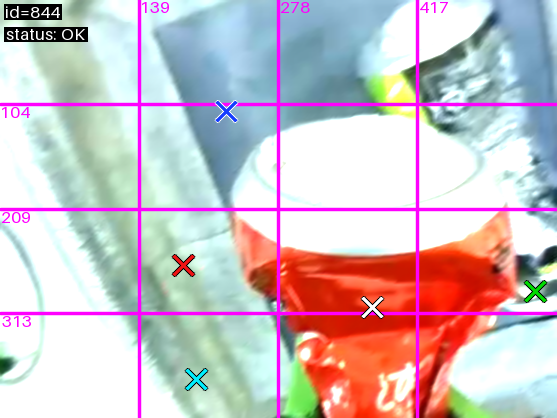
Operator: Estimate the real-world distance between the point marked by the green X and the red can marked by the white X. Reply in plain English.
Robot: The distance from the point marked by the green X to the red can marked by the white X is 13.2 cm.
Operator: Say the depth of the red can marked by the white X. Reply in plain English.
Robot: Relative to the camera, the red can marked by the white X sits at a depth of 10.7 cm.
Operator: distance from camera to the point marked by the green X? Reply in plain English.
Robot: Along the camera's viewing axis, the point marked by the green X is 20.6 cm out.
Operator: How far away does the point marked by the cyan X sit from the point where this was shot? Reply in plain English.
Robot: The camera's distance to the point marked by the cyan X comes out to 23.3 cm.
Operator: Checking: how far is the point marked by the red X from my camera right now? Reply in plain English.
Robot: The distance from the camera to the point marked by the red X is 26.3 cm.
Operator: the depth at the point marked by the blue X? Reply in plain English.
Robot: The range from the camera to the point marked by the blue X is 23.6 cm.
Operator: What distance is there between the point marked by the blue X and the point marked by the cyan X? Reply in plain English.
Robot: The real-world distance between the point marked by the blue X and the point marked by the cyan X is approximately 11.9 cm.
